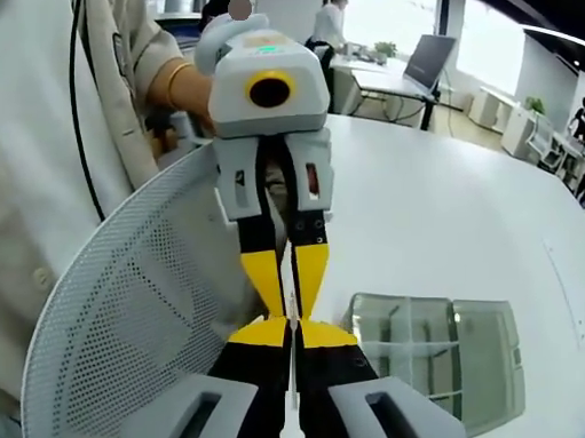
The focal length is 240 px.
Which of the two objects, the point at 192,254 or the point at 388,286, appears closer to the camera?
the point at 192,254

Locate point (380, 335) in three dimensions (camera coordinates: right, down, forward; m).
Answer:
(0.096, 0.129, 0.231)

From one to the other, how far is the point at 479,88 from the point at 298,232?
525.4 cm

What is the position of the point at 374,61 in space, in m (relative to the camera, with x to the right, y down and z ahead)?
(0.952, -1.814, 2.241)

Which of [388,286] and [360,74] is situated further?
[360,74]

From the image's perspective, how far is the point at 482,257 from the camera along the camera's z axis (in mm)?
303

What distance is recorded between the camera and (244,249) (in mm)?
140

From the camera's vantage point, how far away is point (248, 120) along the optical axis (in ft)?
0.459

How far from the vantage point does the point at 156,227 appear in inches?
7.41

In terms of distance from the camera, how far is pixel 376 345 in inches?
7.19

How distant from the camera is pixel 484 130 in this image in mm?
3004

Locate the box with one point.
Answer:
(488,349)

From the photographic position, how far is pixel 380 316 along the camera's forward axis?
24.8cm

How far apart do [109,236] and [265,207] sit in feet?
0.405

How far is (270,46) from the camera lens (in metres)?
0.110

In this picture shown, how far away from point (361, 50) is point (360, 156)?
270.6 centimetres

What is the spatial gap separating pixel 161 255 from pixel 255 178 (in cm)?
11.7
